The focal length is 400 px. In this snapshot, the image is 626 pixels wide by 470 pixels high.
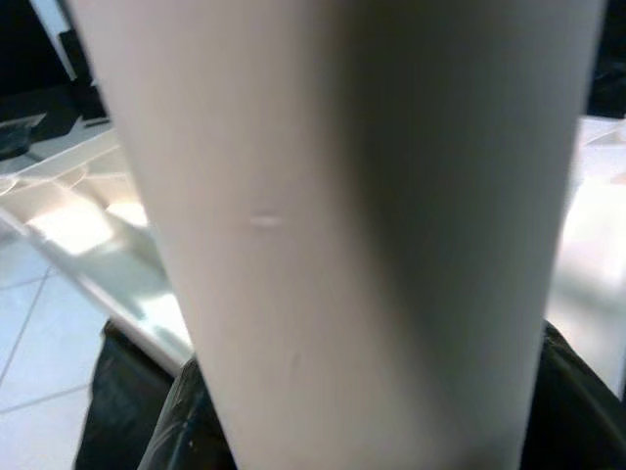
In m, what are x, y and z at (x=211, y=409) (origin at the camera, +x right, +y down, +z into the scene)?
(-0.016, 0.028, 0.062)

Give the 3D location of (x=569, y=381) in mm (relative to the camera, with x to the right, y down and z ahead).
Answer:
(40, 24, 61)

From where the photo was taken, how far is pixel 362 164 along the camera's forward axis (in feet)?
0.134

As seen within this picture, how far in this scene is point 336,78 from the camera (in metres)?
0.038

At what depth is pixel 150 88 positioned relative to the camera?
0.046 meters

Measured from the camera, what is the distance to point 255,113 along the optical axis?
4.0 cm

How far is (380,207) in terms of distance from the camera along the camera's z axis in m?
0.043

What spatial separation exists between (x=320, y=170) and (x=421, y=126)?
11 mm

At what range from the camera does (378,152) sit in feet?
0.133

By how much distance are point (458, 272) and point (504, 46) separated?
0.082ft

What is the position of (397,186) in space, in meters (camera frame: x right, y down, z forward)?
(0.009, -0.005, 0.042)

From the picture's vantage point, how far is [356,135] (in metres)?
0.040

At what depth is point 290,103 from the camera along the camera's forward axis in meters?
0.039

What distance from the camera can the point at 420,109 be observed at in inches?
1.55
